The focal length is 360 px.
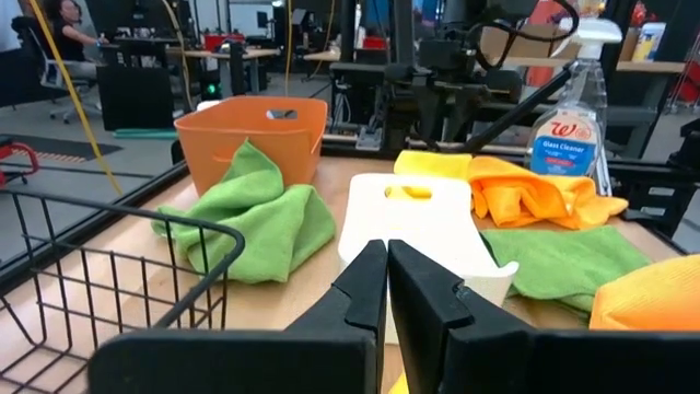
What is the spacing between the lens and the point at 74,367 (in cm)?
26.9

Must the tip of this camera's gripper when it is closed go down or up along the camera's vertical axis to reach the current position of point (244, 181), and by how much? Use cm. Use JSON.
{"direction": "up", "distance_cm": 4.3}

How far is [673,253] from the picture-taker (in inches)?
17.93

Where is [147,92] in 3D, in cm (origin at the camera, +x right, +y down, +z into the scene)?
(-256.8, -135.6, 439.2)

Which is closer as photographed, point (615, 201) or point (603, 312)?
point (603, 312)

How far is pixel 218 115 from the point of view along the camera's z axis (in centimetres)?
59.9

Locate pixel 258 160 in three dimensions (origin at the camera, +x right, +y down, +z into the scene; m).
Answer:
(-0.120, -0.052, 0.454)

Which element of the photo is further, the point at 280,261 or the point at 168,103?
the point at 168,103

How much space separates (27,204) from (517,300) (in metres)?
3.427

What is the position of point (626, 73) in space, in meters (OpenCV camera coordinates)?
(1.979, -0.920, 2.535)

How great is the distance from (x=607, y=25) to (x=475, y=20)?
300 millimetres

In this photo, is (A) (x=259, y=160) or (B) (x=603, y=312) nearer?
(B) (x=603, y=312)

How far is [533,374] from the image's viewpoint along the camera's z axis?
3.6 cm

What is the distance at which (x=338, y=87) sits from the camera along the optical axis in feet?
4.789

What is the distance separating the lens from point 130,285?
35.8cm

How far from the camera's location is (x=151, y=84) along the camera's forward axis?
436.4cm

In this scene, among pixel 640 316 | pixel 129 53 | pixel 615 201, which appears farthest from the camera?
pixel 129 53

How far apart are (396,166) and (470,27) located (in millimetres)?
224

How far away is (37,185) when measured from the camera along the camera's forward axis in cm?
293.0

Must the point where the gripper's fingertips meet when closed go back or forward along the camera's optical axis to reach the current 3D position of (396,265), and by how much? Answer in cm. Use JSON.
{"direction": "back", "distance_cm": 1.9}

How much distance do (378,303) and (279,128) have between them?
0.696 metres

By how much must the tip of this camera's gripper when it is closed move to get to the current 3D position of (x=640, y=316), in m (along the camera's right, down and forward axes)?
(0.202, 0.066, 0.148)

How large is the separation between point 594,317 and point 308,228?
0.292m

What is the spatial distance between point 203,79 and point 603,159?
4.827 meters

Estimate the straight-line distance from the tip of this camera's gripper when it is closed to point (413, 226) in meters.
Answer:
0.350

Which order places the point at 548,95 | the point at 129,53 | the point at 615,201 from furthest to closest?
the point at 129,53
the point at 548,95
the point at 615,201

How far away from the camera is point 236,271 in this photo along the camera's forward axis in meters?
0.355
